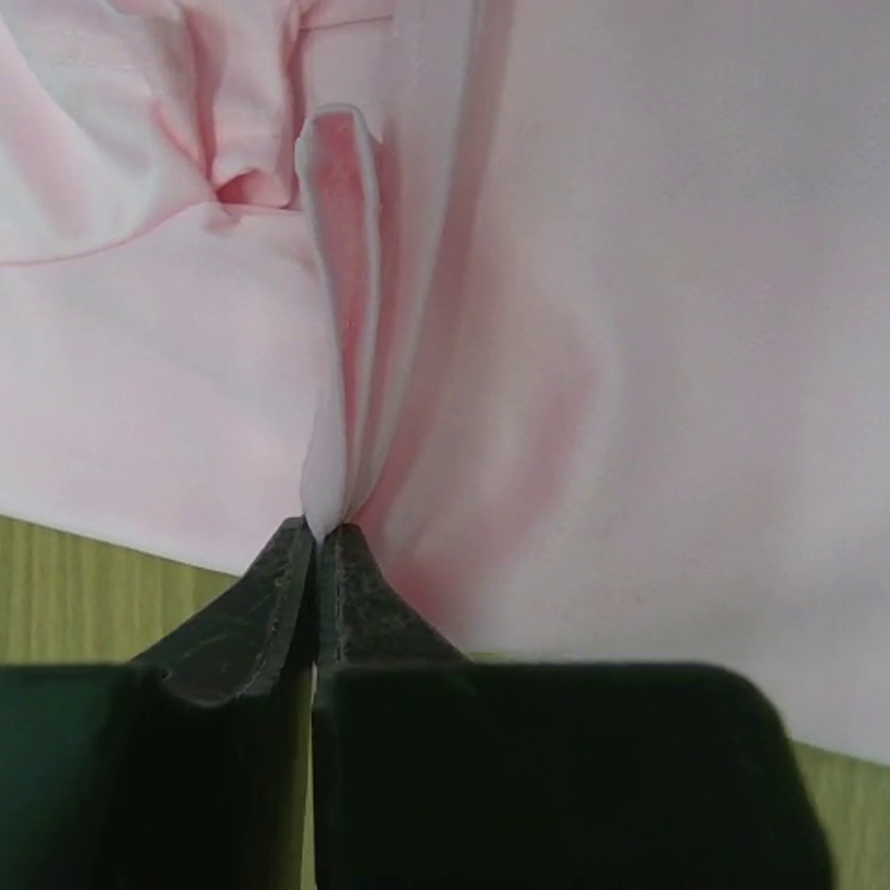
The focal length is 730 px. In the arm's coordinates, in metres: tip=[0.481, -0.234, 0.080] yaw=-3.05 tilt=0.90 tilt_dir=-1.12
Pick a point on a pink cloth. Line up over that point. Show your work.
Pink cloth: at (596, 338)
Where the gripper would land: (389, 510)
Error right in the picture ≈ 0.049 m
Error up in the picture ≈ 0.042 m
Picture right, in the arm's axes = (cos(yaw), sin(yaw)) = (cos(-3.05), sin(-3.05)) = (-0.996, -0.091)
Picture up, in the arm's axes = (-sin(yaw), cos(yaw)) = (0.091, -0.996)
Move = error right * picture right + error up * picture up = 0.049 * (-0.996, -0.091) + 0.042 * (0.091, -0.996) = (-0.045, -0.046) m
Target = tip + move = (0.481, -0.234) + (-0.045, -0.046) = (0.436, -0.280) m
Length of the move = sqrt((-0.045)^2 + (-0.046)^2) = 0.064 m
Lined up already (within 0.02 m)? 0.064 >= 0.02, so no
